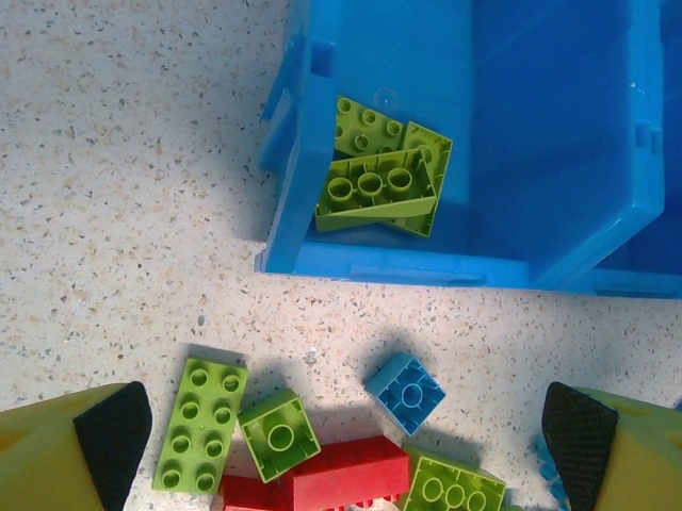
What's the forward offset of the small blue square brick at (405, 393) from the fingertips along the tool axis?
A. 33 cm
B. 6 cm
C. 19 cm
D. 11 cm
D
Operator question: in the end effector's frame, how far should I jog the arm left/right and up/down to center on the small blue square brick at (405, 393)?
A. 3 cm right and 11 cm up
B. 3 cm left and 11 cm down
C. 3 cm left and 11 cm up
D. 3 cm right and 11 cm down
D
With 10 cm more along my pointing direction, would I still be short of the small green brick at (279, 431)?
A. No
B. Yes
A
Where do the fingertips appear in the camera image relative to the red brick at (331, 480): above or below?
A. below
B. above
B
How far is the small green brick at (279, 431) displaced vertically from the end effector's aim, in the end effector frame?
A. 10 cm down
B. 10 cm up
A
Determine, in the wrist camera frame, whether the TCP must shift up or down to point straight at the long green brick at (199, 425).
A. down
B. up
A
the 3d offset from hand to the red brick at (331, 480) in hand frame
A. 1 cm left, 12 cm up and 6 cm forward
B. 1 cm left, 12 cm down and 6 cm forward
B
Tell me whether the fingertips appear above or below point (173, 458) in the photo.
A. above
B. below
A
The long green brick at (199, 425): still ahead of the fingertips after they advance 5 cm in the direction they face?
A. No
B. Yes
B
